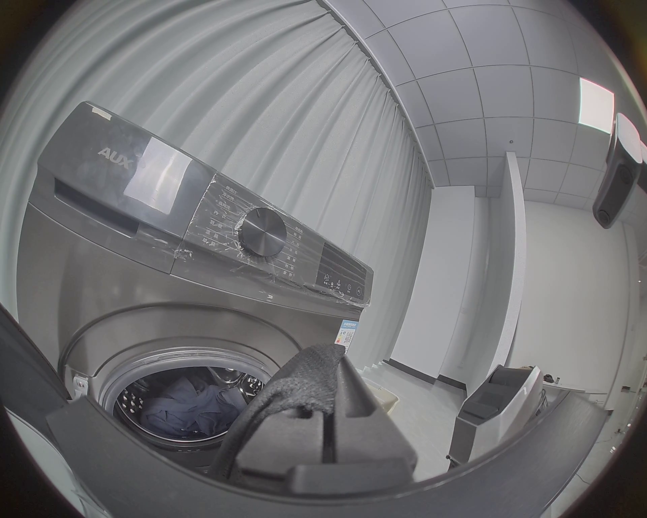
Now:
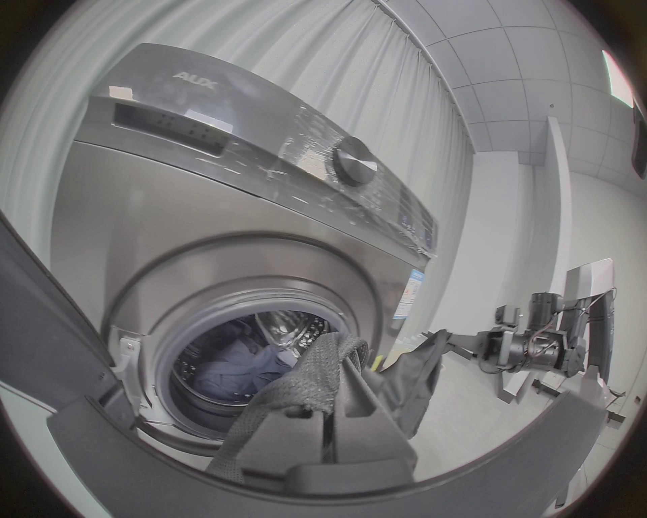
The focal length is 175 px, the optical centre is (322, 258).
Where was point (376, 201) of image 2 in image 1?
[290, 266]
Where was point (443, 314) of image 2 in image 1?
[402, 342]
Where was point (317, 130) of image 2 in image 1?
[226, 203]
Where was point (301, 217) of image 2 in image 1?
[209, 289]
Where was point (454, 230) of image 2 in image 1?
[411, 260]
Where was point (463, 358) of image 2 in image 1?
[426, 383]
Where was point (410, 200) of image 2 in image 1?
[335, 256]
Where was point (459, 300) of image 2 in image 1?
[418, 327]
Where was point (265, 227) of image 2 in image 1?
[176, 299]
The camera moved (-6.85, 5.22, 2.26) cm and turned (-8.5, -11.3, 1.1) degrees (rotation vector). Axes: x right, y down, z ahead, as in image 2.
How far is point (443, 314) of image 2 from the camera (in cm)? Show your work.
In image 1: (402, 342)
Lens distortion: too large to triangulate
Depth by eye ≈ 197.5 cm
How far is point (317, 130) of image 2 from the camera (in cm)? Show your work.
In image 1: (226, 203)
Lens distortion: too large to triangulate
Depth by eye ≈ 16.4 cm
